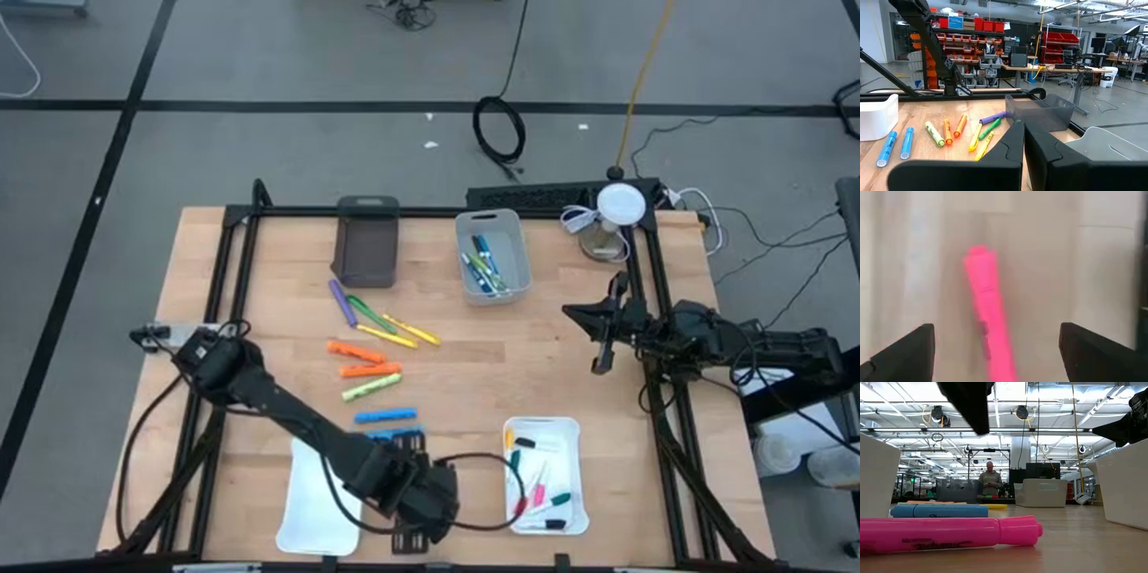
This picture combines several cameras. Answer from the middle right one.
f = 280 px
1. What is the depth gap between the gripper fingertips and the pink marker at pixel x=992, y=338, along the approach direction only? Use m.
~0.072 m
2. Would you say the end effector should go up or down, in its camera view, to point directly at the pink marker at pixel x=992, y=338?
down
